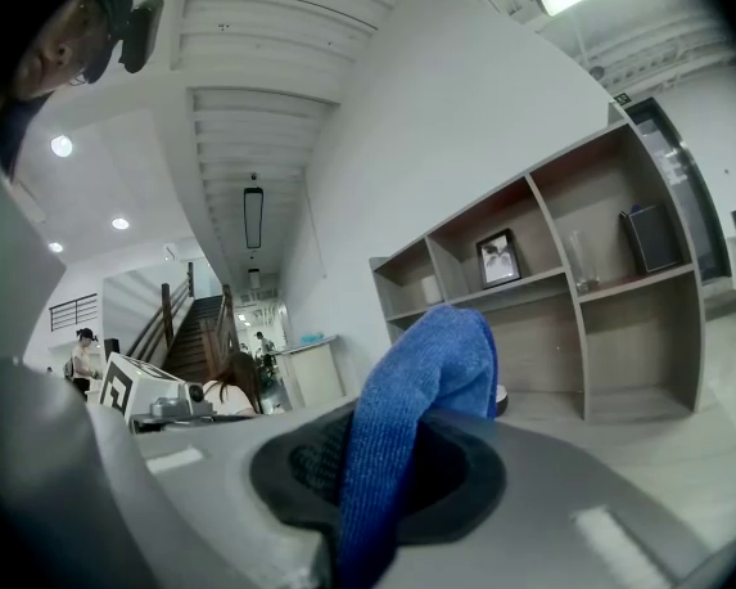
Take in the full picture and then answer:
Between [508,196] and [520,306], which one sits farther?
[520,306]

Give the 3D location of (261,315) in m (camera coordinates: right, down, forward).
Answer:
(-2.645, 0.505, 4.504)

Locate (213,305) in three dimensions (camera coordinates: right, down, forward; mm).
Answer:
(-3930, 240, 4278)

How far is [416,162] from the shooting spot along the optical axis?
0.720m

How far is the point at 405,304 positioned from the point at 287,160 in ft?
6.741

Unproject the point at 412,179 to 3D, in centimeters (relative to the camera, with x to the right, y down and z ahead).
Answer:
(18.7, -50.0, 75.7)

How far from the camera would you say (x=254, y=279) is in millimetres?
3725

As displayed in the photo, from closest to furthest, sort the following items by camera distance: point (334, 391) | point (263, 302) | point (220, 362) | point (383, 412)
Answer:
point (383, 412) → point (334, 391) → point (220, 362) → point (263, 302)

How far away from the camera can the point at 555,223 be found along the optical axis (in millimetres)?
346

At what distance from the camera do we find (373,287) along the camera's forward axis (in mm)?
1143

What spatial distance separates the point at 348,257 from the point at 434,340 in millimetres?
1313

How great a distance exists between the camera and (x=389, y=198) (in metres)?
0.905

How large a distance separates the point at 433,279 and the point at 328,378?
1.092 meters

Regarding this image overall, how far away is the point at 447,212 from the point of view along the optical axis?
2.118 ft

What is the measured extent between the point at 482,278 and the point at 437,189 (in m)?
0.393

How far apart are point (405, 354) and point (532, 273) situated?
547 mm

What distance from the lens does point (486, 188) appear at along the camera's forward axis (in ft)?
1.660

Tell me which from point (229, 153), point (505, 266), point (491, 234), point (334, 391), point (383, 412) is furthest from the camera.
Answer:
point (229, 153)

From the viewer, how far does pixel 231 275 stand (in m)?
3.849

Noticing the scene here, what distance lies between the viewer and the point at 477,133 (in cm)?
48.0

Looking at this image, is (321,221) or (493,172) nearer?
(493,172)

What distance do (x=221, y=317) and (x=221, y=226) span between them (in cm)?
149.3
